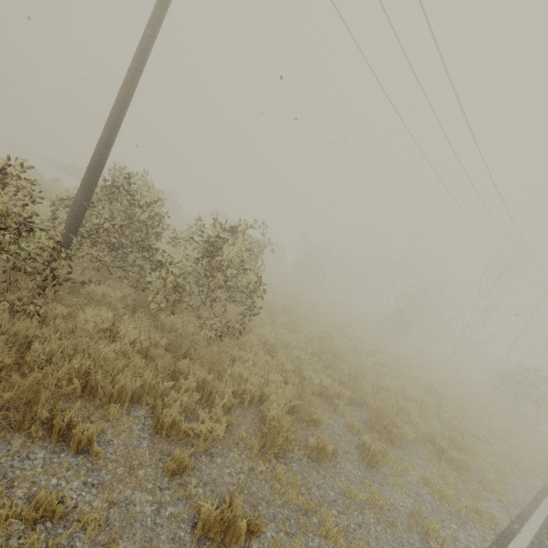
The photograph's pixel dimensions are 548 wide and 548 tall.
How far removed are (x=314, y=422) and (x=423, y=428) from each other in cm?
323

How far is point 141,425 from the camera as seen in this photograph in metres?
3.52

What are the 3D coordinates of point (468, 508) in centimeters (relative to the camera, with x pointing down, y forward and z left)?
(449, 525, -374)

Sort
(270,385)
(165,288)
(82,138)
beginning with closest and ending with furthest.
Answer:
(270,385) → (165,288) → (82,138)

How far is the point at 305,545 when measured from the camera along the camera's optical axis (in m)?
3.10

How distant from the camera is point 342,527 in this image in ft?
11.4

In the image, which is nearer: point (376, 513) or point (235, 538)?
point (235, 538)

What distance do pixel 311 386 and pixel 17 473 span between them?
5.52 m

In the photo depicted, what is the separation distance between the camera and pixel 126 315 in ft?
17.5

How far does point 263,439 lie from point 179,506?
5.71ft

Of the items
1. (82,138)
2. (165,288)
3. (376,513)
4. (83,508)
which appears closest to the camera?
(83,508)

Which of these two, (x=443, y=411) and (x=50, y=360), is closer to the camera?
(x=50, y=360)

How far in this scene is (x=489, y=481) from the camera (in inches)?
259

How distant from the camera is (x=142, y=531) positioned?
249 centimetres

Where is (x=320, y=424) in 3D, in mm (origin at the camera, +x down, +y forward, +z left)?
(2907, 5301, -903)

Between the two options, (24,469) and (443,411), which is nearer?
(24,469)

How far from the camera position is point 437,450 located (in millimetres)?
6812

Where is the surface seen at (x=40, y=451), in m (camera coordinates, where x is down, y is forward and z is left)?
(1.74, 2.68, 2.29)

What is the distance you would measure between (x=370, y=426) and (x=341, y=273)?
30.4 metres
